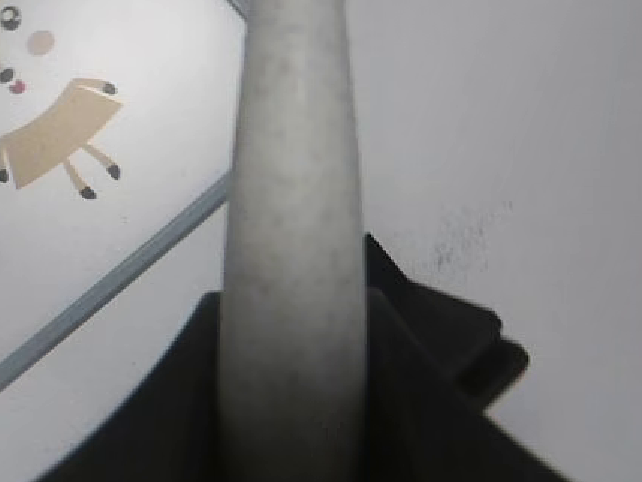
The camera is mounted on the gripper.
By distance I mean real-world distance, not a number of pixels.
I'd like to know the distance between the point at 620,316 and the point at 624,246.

Around 3.6 cm.

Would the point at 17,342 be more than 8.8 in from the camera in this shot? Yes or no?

Yes.

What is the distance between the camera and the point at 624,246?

Looks like 38.2 cm.

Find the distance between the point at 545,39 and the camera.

Around 36.7 cm.

